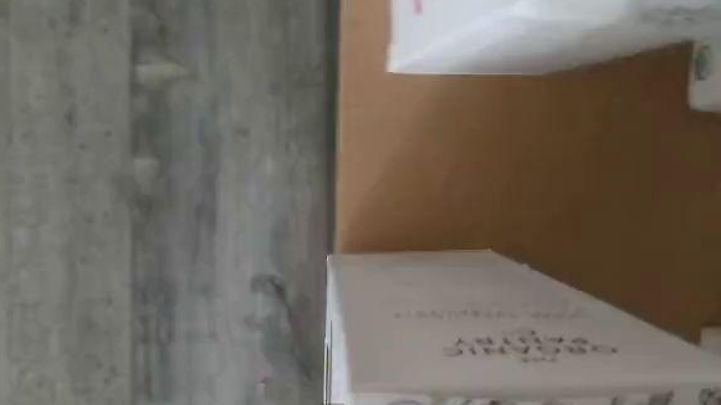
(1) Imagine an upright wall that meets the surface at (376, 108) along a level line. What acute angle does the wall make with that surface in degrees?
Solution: Roughly 86°.
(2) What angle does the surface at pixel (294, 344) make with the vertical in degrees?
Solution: Roughly 90°.
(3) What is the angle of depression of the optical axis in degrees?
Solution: Roughly 79°.
